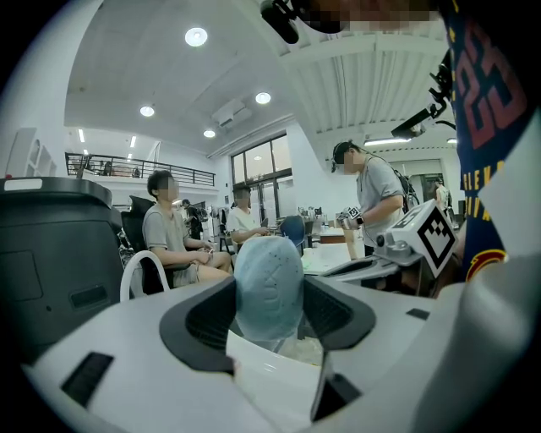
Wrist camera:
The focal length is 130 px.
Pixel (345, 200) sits 157.3 in from the camera.
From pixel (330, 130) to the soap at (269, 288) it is 126.2 in.
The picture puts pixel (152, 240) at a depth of 25.4 in.
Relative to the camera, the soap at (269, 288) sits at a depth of 3.9 in.
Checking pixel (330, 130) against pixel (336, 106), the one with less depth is pixel (336, 106).
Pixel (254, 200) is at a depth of 225.9 in.
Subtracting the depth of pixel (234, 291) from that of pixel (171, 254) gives 23.3 in.
